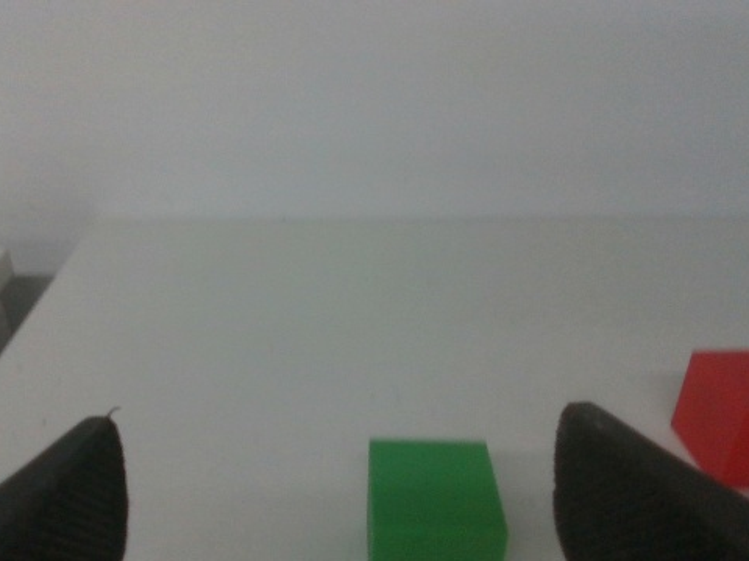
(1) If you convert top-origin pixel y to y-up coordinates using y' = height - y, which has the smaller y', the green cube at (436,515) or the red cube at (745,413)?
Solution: The green cube.
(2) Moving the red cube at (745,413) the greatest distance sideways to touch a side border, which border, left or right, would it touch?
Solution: Left.
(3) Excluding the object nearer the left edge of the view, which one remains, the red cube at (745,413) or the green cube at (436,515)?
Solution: The red cube.
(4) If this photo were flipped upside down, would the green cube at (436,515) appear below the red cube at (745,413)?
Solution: No.
